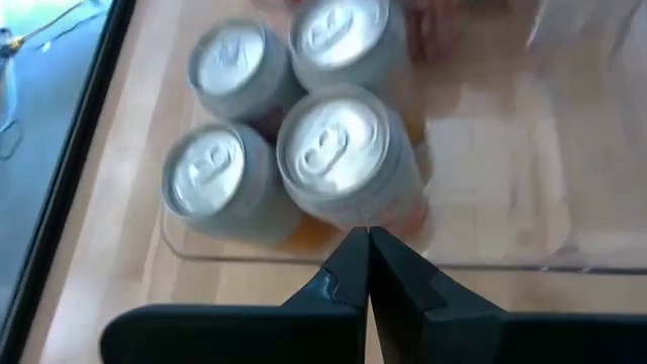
What's the camera's distance to the surface at 542,288? Roughly 20.3 centimetres from the viewpoint.
How far is the surface at 478,189 from where the picture was taken? About 23.2 centimetres from the camera.
Judging by depth only, is the surface at 243,101 nearer to the viewer than the surface at 218,298? (Y/N) Y
Which is closest to the camera between the surface at 167,298 and the surface at 192,140? The closer one is the surface at 192,140.
Say whether the surface at 512,212 is located less than 10 centimetres from the camera that shot this. (Y/N) N
Work out how far the surface at 192,140 is from the surface at 542,288. 22.5 centimetres
